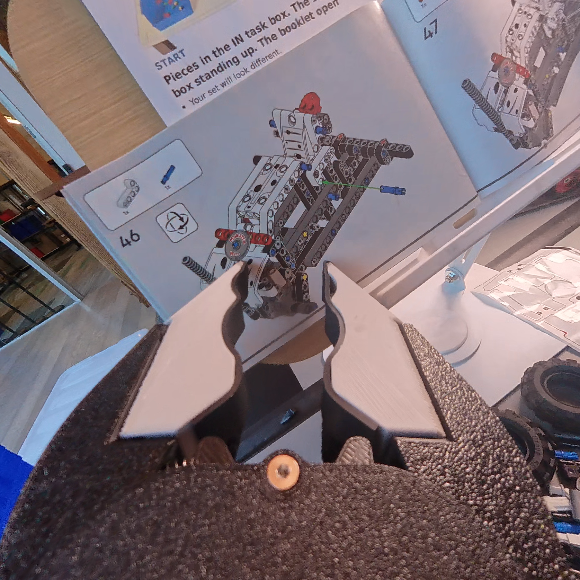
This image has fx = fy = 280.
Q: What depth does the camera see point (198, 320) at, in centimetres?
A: 9.6
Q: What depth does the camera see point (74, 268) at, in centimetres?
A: 477.2
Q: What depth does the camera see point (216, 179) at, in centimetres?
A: 14.1
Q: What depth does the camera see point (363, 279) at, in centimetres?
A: 15.9
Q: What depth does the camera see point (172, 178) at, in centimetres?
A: 13.8
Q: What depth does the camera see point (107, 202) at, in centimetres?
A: 13.6
